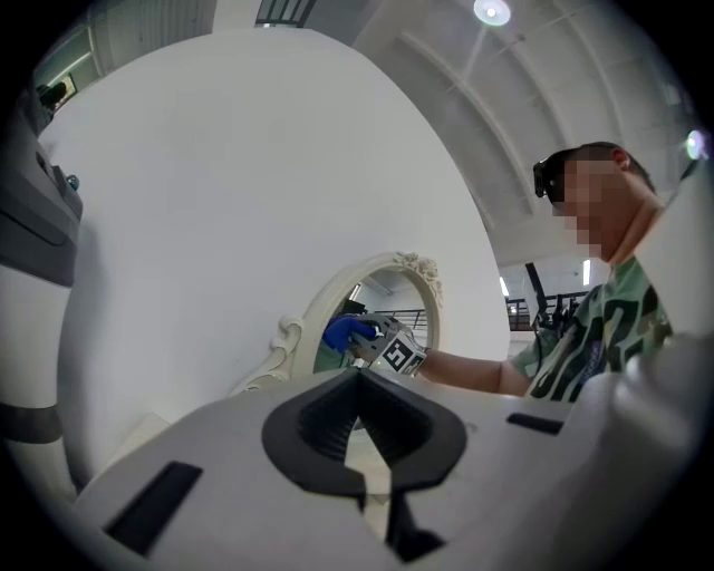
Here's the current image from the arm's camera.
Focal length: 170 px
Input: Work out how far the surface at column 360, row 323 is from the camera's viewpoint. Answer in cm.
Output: 42.2 centimeters
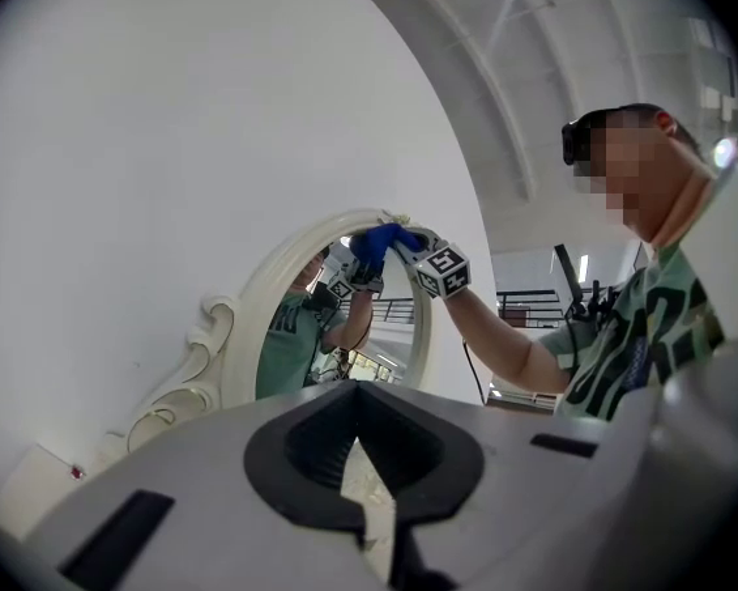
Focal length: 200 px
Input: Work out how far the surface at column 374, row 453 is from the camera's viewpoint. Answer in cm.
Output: 9.4 centimeters
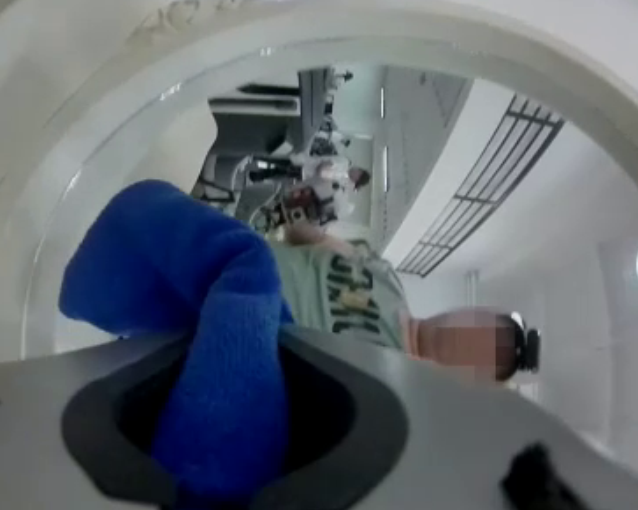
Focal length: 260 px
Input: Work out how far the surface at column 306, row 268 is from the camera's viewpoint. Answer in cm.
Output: 60.5 centimeters
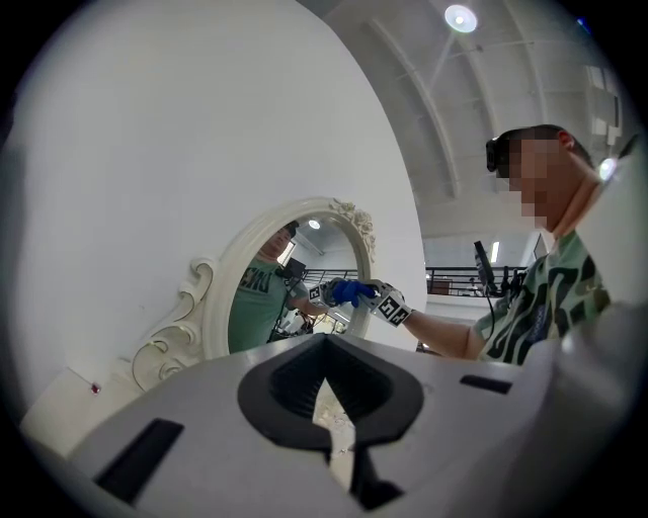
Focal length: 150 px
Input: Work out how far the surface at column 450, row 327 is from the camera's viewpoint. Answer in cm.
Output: 36.5 centimeters
